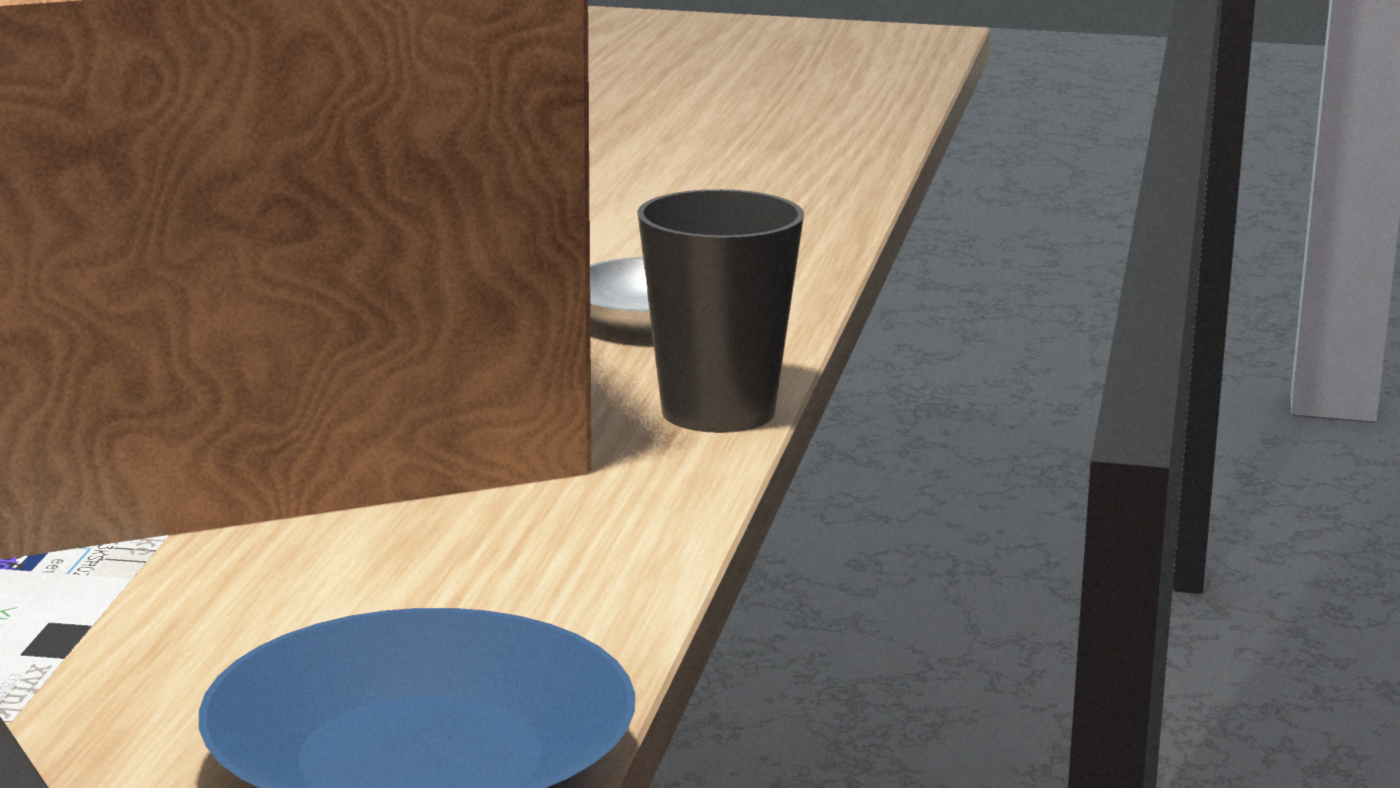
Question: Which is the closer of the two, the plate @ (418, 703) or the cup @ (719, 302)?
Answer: Looking at the plate @ (418, 703) and the cup @ (719, 302), what sits nearer the lens is the plate.

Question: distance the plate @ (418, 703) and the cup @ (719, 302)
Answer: The actual distance between the plate @ (418, 703) and the cup @ (719, 302) is close to 31.1 centimetres.

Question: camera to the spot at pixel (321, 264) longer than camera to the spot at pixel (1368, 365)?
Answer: No.

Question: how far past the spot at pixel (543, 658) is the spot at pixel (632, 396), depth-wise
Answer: From the camera, the spot at pixel (632, 396) is more distant than the spot at pixel (543, 658) by 31.1 centimetres.

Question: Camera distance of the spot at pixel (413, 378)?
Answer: Looking through the camera, the spot at pixel (413, 378) is about 112.0 centimetres away.

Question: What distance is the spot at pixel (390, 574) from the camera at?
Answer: The spot at pixel (390, 574) is at a depth of 106.6 centimetres.

